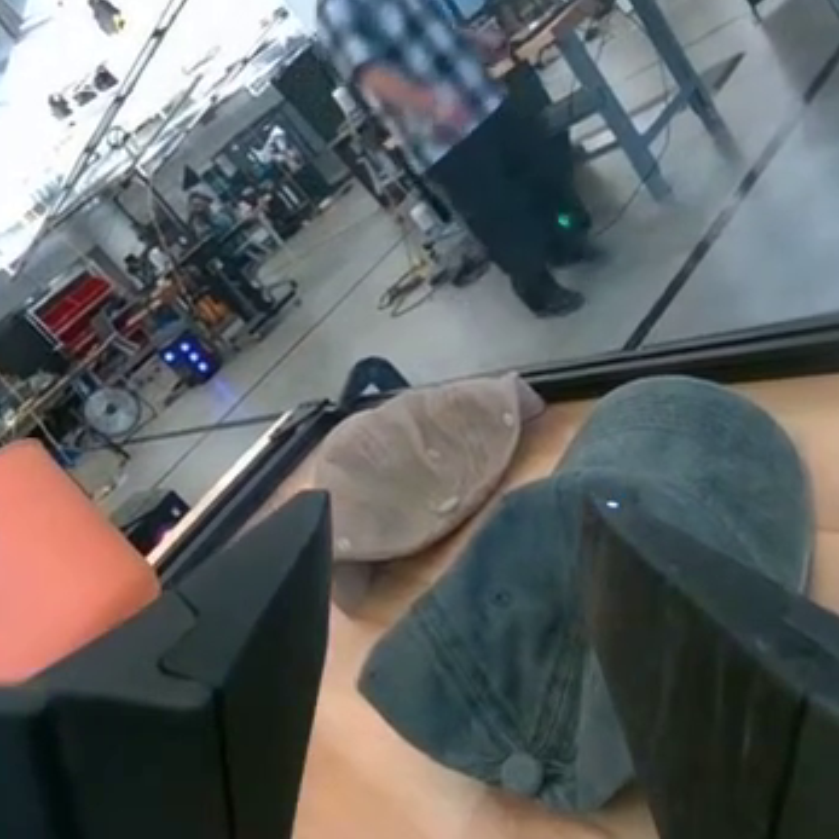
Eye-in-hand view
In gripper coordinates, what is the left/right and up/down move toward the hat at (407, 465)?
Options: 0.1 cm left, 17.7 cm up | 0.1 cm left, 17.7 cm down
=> 0.1 cm left, 17.7 cm down
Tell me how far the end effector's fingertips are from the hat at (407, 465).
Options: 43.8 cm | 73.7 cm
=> 43.8 cm
